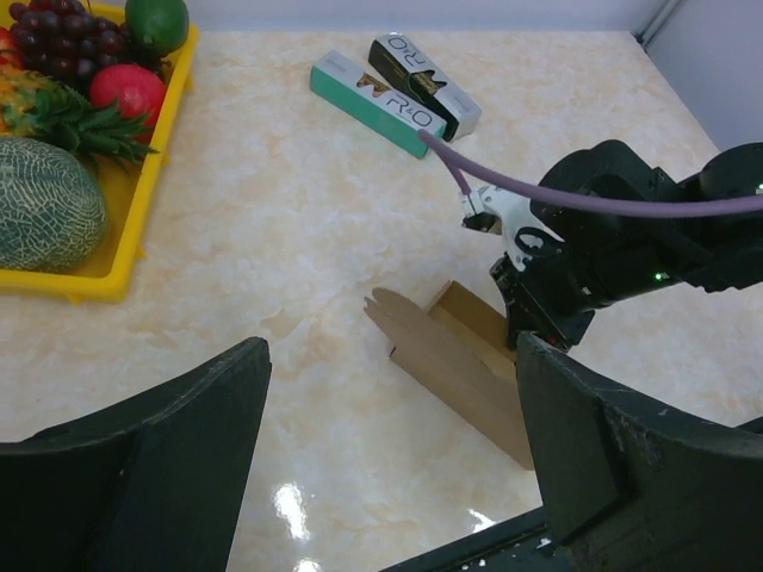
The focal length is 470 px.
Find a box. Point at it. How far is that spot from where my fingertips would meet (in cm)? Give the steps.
Where the fingertips would meet: pixel (390, 346), depth ~ 14.9 cm
Box: pixel (396, 58), depth ~ 65.1 cm
Ahead = object depth - fingertip depth = 65.1 - 14.9 = 50.2 cm
Right of the fingertips ~ 1.1 cm
Down from the fingertips ~ -33.9 cm
Straight-line distance = sqrt(ahead**2 + right**2 + down**2) = sqrt(50.2**2 + 1.1**2 + (-33.9)**2) = 60.6 cm
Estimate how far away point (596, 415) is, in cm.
8.8
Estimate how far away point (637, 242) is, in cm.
32.2
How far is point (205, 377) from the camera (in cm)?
10.6
